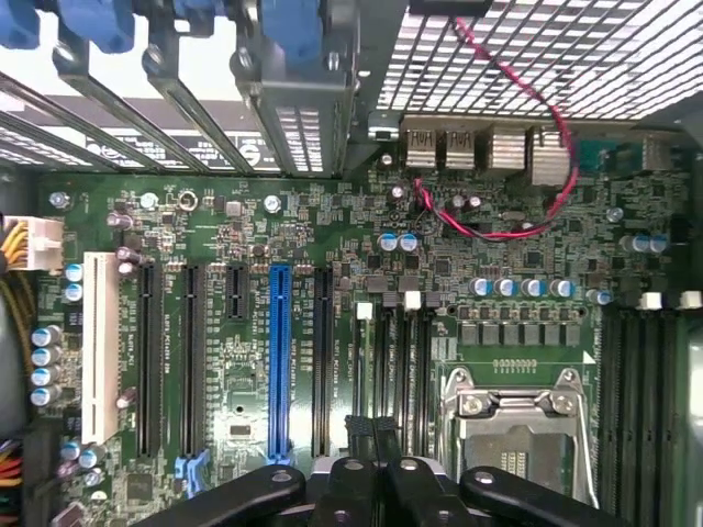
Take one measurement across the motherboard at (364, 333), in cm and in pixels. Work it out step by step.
Real size ≈ 26.8 cm
Edges: (62, 350), (602, 321)
Size in pixels = √((602 - 62)² + (350 - 321)²) = 541 px
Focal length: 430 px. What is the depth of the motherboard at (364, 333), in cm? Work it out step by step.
Distance = focal length · real size / size in pixels = 430 · 26.8 / 541 = 21.3 cm
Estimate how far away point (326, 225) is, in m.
0.21
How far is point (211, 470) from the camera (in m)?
0.21
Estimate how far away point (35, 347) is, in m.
0.20
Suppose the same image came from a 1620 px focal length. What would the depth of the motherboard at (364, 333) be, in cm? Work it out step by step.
Distance = focal length · real size / size in pixels = 1620 · 26.8 / 541 = 80.3 cm
